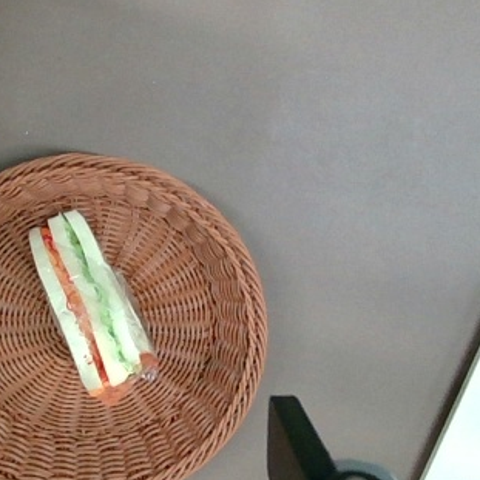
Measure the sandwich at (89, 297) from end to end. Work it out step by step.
Physical size ≈ 14.9 cm
Endpoints: (56, 217), (128, 391)
Size in the image = √((128 − 56)² + (391 − 217)²) = 188 px
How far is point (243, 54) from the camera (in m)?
0.516
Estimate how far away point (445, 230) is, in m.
0.550
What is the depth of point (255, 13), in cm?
51.2
